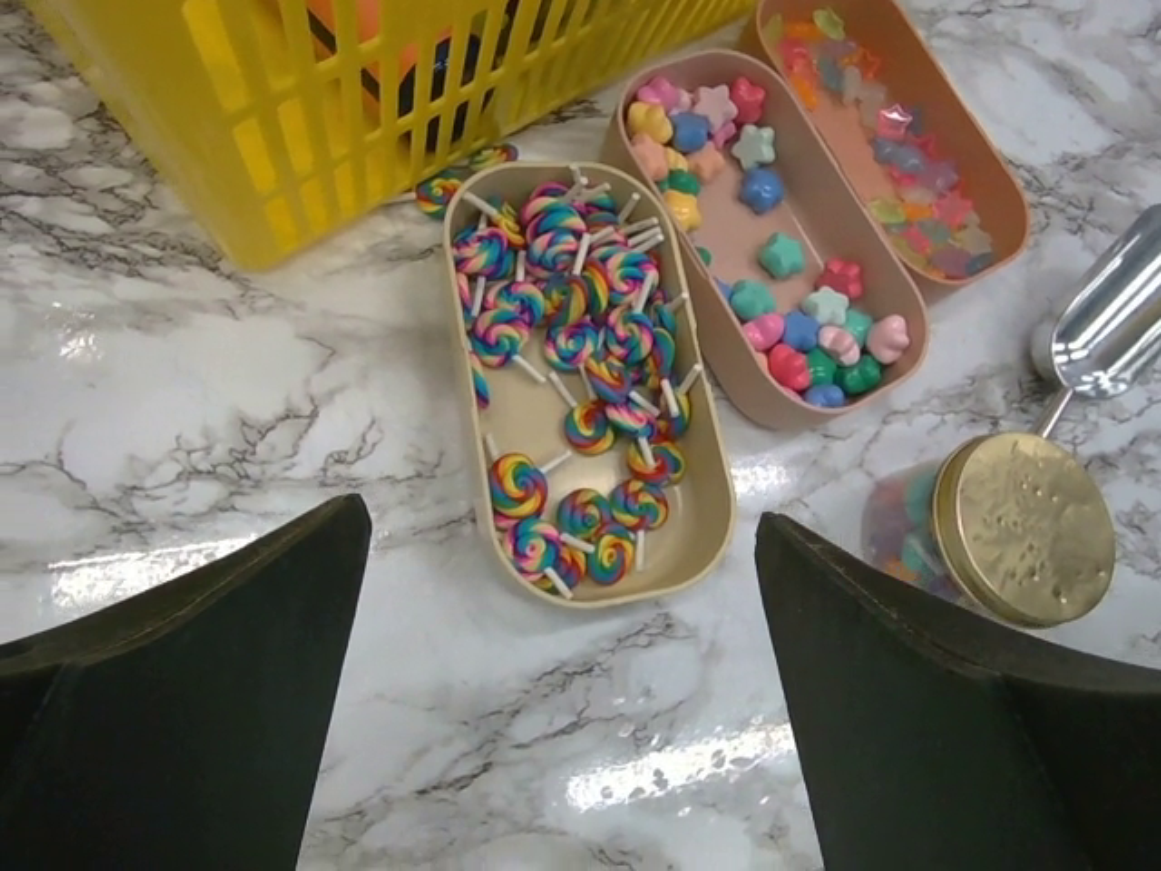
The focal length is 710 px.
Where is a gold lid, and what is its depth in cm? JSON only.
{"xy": [1022, 525], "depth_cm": 29.6}
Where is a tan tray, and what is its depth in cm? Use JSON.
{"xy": [820, 213], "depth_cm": 36.7}
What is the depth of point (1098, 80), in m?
0.489
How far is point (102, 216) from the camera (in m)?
0.297
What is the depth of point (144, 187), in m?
0.305
